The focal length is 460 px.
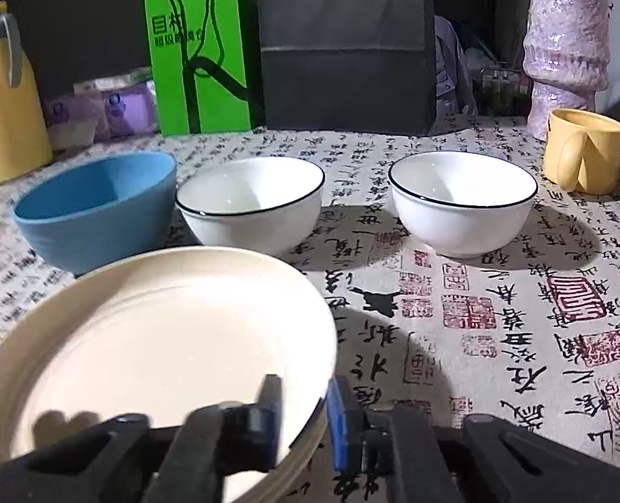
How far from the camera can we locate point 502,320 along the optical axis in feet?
0.893

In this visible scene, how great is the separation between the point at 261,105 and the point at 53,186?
425 mm

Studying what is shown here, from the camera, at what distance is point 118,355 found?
0.769 feet

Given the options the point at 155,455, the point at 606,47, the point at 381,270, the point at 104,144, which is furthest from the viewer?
the point at 104,144

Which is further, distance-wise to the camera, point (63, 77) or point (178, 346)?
point (63, 77)

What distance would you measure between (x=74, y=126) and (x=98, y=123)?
0.159 ft

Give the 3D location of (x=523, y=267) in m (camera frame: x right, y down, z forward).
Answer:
(0.163, 0.010, 0.323)

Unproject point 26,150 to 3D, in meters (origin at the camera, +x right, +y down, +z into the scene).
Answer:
(-0.484, -0.179, 0.664)

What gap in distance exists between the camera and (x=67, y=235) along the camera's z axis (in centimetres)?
29.8

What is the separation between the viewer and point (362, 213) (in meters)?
0.410

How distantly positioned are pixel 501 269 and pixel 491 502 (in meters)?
0.287

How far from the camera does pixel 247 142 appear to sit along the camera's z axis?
65.2cm

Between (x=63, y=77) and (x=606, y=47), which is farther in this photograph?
(x=63, y=77)

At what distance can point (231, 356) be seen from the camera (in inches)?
8.62

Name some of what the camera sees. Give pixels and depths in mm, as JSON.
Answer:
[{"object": "green box", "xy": [199, 56], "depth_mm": 682}, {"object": "yellow mug", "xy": [584, 151], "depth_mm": 416}, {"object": "calligraphy-print tablecloth", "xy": [581, 357], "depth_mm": 232}, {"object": "black paper bag", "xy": [344, 31], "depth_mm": 601}]

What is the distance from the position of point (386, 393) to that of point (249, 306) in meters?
0.086

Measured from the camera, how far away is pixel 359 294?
308 millimetres

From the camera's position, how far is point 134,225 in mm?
324
